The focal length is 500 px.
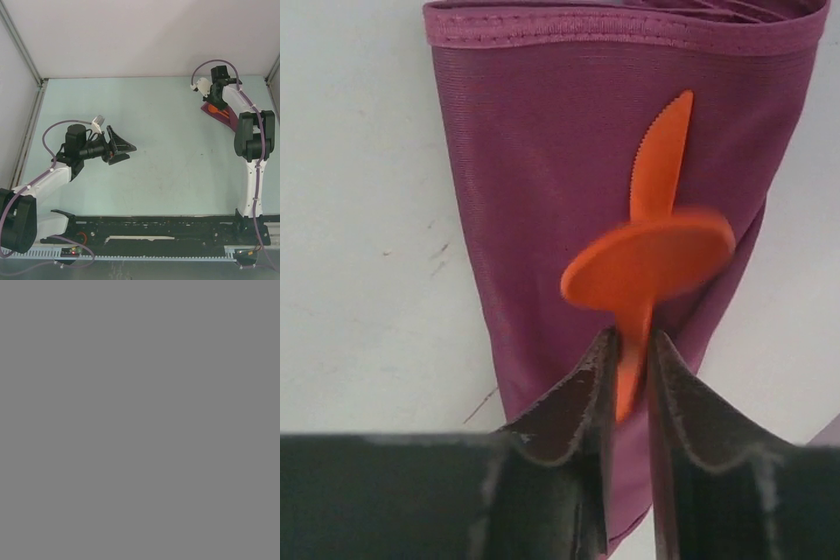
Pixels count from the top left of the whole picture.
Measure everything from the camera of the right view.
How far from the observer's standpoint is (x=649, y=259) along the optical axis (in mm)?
156

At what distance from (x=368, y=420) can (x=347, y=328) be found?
0.043 m

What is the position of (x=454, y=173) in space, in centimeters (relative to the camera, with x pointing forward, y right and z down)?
(14.8, -2.9, -3.0)

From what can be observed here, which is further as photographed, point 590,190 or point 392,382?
point 392,382

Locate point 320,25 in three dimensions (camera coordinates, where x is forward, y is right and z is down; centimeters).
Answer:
(12.3, -5.4, -5.8)

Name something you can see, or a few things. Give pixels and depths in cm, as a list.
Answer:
- knife (662,158): 15.0 cm
- spoon (653,260): 15.6 cm

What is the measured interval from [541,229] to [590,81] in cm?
4.7

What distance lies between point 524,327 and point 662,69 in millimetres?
95

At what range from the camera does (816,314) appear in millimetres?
254

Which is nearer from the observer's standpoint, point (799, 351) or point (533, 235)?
point (533, 235)

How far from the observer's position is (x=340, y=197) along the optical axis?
0.146 m

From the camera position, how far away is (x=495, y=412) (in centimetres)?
21.4

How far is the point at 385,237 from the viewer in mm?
156

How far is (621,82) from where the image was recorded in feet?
0.449

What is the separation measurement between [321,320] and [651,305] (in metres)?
0.102

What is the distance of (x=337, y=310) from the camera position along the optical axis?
0.165m

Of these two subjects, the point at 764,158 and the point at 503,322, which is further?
the point at 503,322

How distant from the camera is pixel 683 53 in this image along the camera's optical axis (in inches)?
5.25
